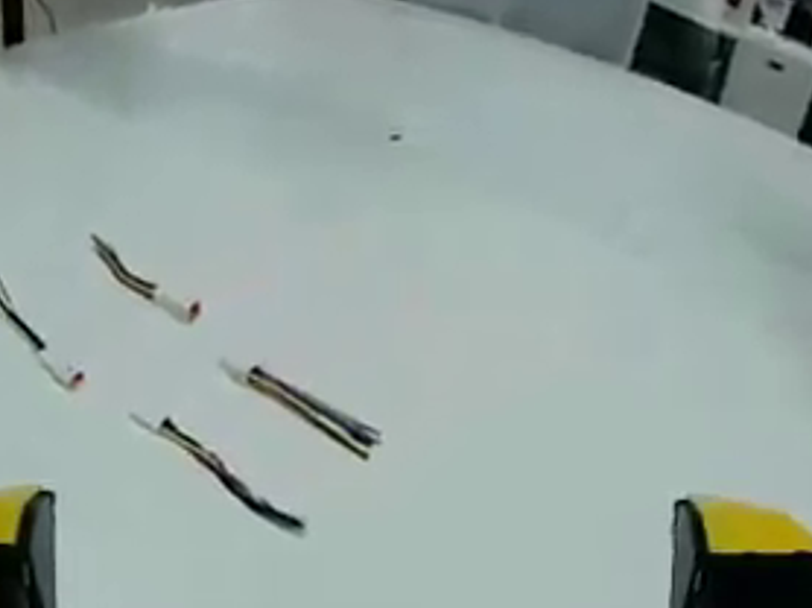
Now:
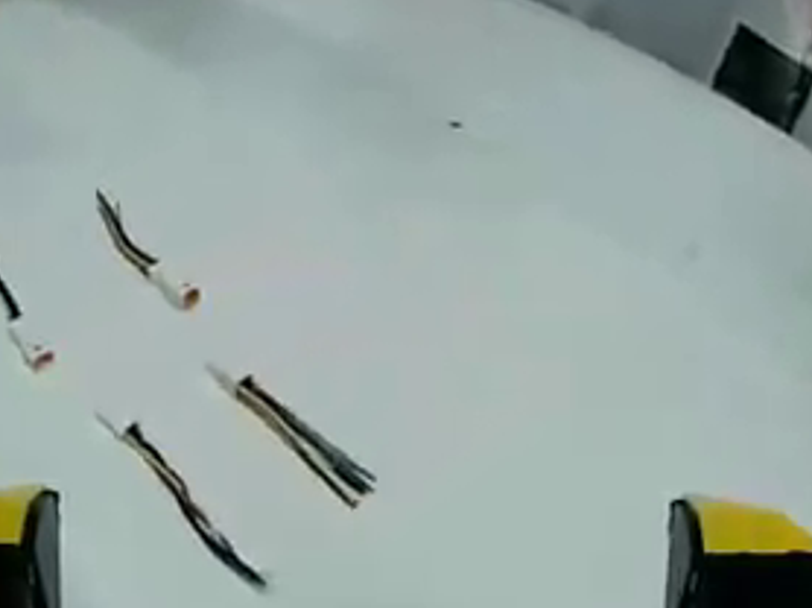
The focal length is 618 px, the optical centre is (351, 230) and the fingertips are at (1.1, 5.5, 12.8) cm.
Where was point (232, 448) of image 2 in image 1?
[254, 426]
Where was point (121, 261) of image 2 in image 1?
[124, 290]
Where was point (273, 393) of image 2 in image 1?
[279, 377]
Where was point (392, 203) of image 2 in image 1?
[353, 211]
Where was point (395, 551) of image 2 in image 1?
[408, 488]
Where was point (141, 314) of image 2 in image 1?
[152, 331]
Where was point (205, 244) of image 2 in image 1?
[196, 264]
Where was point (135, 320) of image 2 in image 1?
[147, 336]
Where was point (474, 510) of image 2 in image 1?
[470, 449]
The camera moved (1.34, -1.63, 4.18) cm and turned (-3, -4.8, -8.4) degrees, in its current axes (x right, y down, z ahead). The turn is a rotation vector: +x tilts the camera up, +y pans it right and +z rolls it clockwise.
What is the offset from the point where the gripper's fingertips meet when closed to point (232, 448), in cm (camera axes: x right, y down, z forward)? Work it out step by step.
In image 1: (254, 426)
Lens distortion: small
Without the rotation = (254, 426) rotated by (3, 4.8, 8.4) degrees = (283, 377)
Disparity in y = 377 - 448 = -71 px
Pixels from centre = 377 - 230 = 147 px
Depth = (focal length × move down - pixels from centre × move ahead) / disparity = (618 × (-1.63) - 147 × 4.18) / (-71) = (-1007.34 - 614.46) / (-71) = -1621.8 / (-71) = 22.8 cm
Right of the camera ≈ -4.7 cm
Down from the camera ≈ 8.5 cm
From the fingertips = (right, down, depth) - fingertips = (-4.7, 8.5, 22.8) - (1.1, 5.5, 12.8) = (-5.8, 3.0, 10.0) cm
Between the fingers? no
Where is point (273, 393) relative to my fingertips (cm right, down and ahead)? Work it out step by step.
In image 1: (279, 377)
Lens distortion: small
Without the rotation = (279, 377) rotated by (3, 4.8, 8.4) degrees = (313, 334)
Disparity in y = 334 - 393 = -59 px
Pixels from centre = 334 - 230 = 104 px
Depth = (focal length × move down - pixels from centre × move ahead) / disparity = (618 × (-1.63) - 104 × 4.18) / (-59) = (-1007.34 - 434.72) / (-59) = -1442.06 / (-59) = 24.4 cm
Right of the camera ≈ -3.2 cm
Down from the camera ≈ 6.6 cm
From the fingertips = (right, down, depth) - fingertips = (-3.2, 6.6, 24.4) - (1.1, 5.5, 12.8) = (-4.3, 1.1, 11.6) cm
Between the fingers? no
